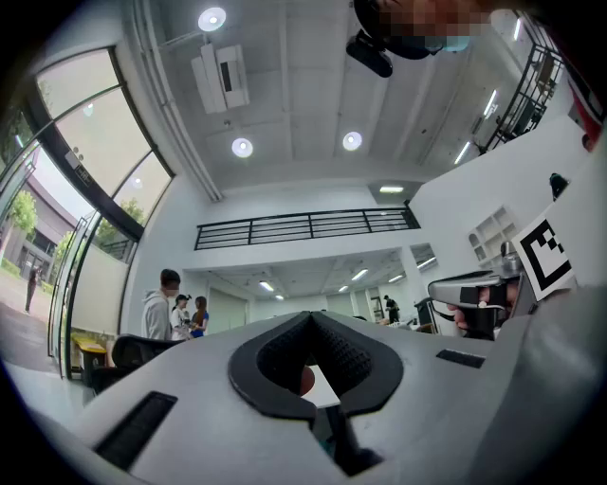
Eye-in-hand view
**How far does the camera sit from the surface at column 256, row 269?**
The surface at column 256, row 269 sits about 144.2 in away.

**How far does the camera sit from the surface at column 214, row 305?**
The surface at column 214, row 305 sits about 149.4 in away.

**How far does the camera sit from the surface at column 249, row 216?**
The surface at column 249, row 216 sits about 145.1 in away.

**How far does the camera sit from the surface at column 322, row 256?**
The surface at column 322, row 256 sits about 113.9 in away.

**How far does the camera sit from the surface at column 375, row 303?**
The surface at column 375, row 303 sits about 235.0 in away.

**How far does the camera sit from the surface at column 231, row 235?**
The surface at column 231, row 235 sits about 130.7 in away.

